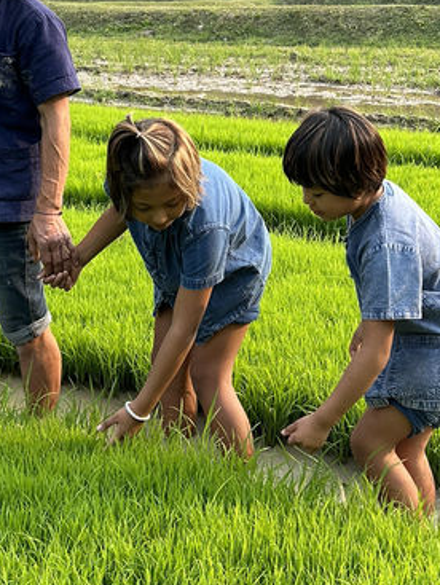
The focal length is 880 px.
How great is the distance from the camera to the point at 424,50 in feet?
58.2

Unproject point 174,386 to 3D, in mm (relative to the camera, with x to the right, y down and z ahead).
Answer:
(-135, 271, 2661)

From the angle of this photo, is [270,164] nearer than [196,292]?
No

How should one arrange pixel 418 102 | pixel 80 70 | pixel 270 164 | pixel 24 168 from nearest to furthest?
pixel 24 168
pixel 270 164
pixel 418 102
pixel 80 70

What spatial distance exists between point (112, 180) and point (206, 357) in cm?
70

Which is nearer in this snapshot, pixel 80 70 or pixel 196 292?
pixel 196 292

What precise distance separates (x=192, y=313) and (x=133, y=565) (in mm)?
601

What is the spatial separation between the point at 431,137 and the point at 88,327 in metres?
4.95

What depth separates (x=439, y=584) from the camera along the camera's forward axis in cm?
187

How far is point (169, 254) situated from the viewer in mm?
2319

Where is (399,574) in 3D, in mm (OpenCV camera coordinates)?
(365, 567, 1902)

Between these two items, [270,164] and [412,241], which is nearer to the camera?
[412,241]

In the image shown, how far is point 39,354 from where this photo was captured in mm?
2806

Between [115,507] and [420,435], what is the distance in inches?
32.8

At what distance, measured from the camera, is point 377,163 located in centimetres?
193

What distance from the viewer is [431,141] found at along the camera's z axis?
295 inches

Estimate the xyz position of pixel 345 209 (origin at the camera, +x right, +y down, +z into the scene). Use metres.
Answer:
(0.29, -0.19, 2.04)

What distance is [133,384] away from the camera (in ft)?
11.2

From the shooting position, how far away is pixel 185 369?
8.65 feet

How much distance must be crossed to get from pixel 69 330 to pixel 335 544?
5.83 feet

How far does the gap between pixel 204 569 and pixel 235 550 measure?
0.14 meters

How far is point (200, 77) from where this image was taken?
1405 cm

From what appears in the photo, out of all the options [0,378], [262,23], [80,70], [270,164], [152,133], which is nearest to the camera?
[152,133]
